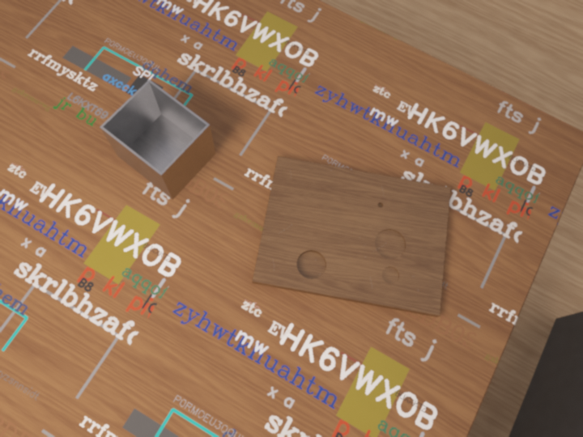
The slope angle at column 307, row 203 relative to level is 0°.
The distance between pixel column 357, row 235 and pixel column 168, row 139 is 25.8 centimeters.
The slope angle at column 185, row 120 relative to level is 90°.
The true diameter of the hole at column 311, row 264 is 3.3 centimeters.
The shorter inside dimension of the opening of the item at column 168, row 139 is 7.2 centimeters.
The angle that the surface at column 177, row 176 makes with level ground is 90°.
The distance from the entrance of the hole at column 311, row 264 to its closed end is 0.8 centimeters.
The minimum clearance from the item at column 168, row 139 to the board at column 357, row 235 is 7.5 centimeters.
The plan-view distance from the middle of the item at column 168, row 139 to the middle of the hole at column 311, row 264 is 22.1 centimeters.
